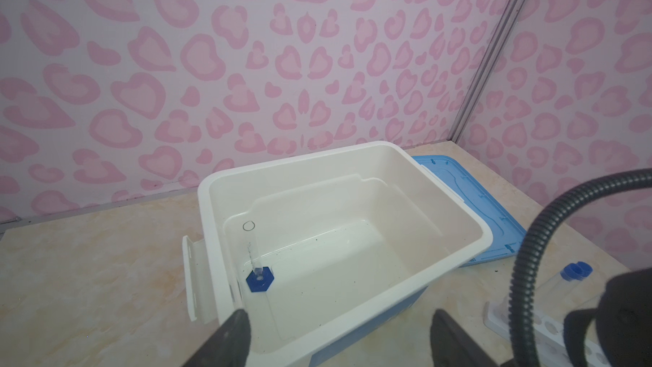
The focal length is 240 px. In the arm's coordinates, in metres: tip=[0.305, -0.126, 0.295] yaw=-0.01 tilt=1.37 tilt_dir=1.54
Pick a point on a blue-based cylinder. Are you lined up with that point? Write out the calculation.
Blue-based cylinder: pixel (257, 270)
Where the gripper would land if lowered straight down: below the picture
Error right in the picture ≈ -0.093 m
Error up in the picture ≈ 0.195 m
Picture right, in the arm's axes = (cos(yaw), sin(yaw)) = (cos(-0.01), sin(-0.01)) = (1.000, -0.010)
Picture up, in the arm's axes = (-sin(yaw), cos(yaw)) = (0.010, 1.000)
Move = error right × picture right + error up × picture up = -0.093 × (1.000, -0.010) + 0.195 × (0.010, 1.000) = (-0.091, 0.196) m
Goal = tip + move = (0.305, -0.126) + (-0.091, 0.196) = (0.214, 0.070) m
Distance to move = √((-0.091)² + 0.196²) = 0.216 m
Lined up (within 0.02 m)? 0.216 ≥ 0.02, so no
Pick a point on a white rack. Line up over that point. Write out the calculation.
White rack: pixel (544, 329)
Where the gripper would land if lowered straight down: below the picture
Error right in the picture ≈ 0.347 m
Error up in the picture ≈ 0.112 m
Picture right, in the arm's axes = (cos(yaw), sin(yaw)) = (cos(-0.01), sin(-0.01)) = (1.000, -0.010)
Picture up, in the arm's axes = (-sin(yaw), cos(yaw)) = (0.010, 1.000)
Move = error right × picture right + error up × picture up = 0.347 × (1.000, -0.010) + 0.112 × (0.010, 1.000) = (0.348, 0.109) m
Goal = tip + move = (0.305, -0.126) + (0.348, 0.109) = (0.653, -0.017) m
Distance to move = √(0.348² + 0.109²) = 0.365 m
Lined up before moving (within 0.02 m)? 0.365 ≥ 0.02, so no
